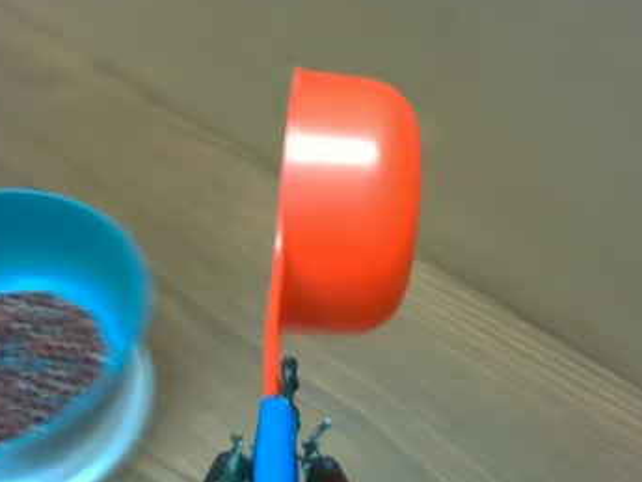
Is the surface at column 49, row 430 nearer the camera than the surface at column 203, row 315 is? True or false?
True
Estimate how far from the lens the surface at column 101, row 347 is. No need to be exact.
35cm
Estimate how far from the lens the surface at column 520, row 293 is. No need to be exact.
46cm
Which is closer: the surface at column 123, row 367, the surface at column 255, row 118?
The surface at column 123, row 367
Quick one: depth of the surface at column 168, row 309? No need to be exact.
43cm
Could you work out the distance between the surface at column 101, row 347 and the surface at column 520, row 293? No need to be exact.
30cm
